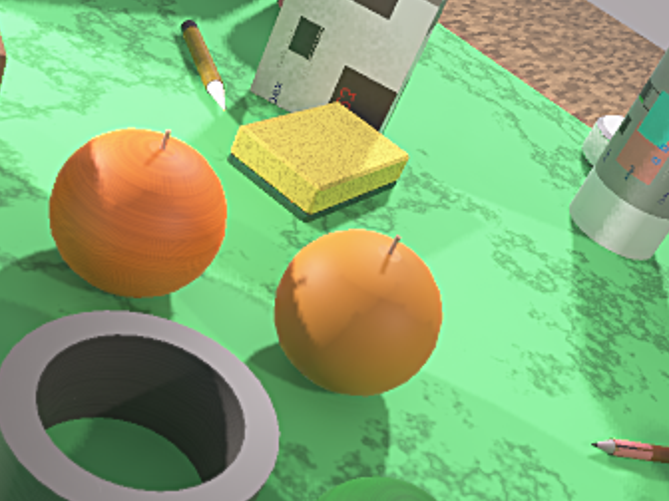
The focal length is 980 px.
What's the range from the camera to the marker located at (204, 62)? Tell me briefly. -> In this image, the depth of the marker located at (204, 62) is roughly 0.68 m.
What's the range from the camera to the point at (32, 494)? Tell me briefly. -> In this image, the depth of the point at (32, 494) is roughly 0.32 m.
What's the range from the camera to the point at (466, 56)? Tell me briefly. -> In this image, the depth of the point at (466, 56) is roughly 0.94 m.
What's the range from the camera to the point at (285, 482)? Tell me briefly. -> In this image, the depth of the point at (285, 482) is roughly 0.42 m.
